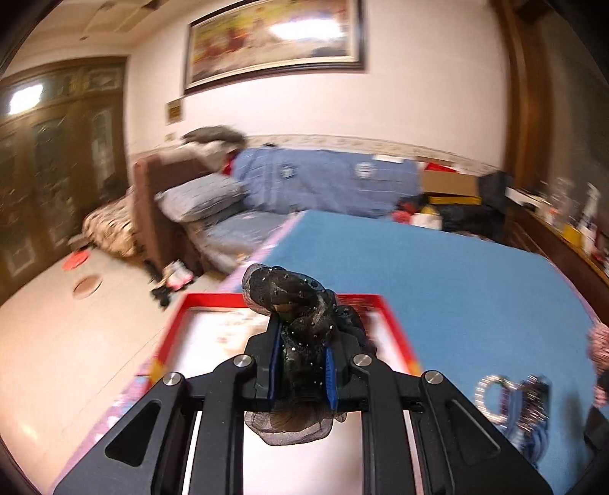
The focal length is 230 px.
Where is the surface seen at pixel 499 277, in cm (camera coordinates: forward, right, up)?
(38.8, 44.1, -5.1)

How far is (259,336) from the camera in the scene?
0.095 meters

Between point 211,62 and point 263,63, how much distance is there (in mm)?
660

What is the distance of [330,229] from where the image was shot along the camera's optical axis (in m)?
0.567

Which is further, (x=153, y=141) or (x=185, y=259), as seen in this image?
(x=153, y=141)

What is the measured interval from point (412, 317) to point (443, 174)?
117.6 centimetres

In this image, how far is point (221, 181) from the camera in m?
1.686

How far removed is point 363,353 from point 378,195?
5.099 ft

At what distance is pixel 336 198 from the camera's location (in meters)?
1.585

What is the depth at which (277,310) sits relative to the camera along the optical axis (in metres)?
0.102

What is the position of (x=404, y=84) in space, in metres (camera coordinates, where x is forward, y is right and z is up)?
(1.310, 0.774, 1.296)

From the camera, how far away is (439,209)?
113.0cm

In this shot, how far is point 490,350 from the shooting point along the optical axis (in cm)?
23.4

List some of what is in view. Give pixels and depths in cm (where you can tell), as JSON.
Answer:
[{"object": "floor", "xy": [57, 343]}, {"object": "pearl bracelet", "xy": [491, 392]}, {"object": "red tray", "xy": [396, 331], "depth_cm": 25.0}, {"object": "black sheer beaded scrunchie", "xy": [301, 312], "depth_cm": 10.1}]

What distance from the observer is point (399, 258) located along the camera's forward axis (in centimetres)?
45.6

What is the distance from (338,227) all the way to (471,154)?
1616 mm

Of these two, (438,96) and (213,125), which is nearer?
(438,96)
